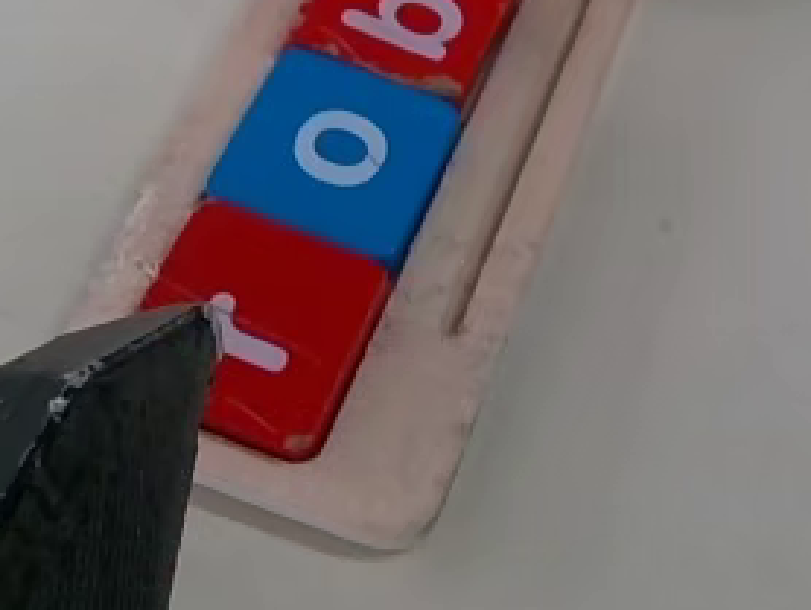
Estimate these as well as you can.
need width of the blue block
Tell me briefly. 32 mm, roughly.
